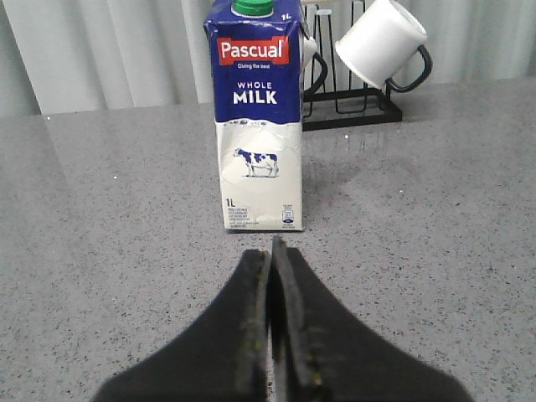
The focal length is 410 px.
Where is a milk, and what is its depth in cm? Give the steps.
Pixel: (255, 50)
Edge pixels: (215, 115), (301, 115)
Span in the image = 301 - 215 = 86 px
Real span ≈ 7.0 cm
Distance = focal length * real span / span in the image = 410 * 7.0 / 86 = 33.4 cm
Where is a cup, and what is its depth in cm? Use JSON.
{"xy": [386, 35], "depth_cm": 51.8}
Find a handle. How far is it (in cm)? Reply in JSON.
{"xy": [427, 58], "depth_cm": 53.5}
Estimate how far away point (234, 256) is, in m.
0.37
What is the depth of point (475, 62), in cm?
75.8
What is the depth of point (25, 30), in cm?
69.5
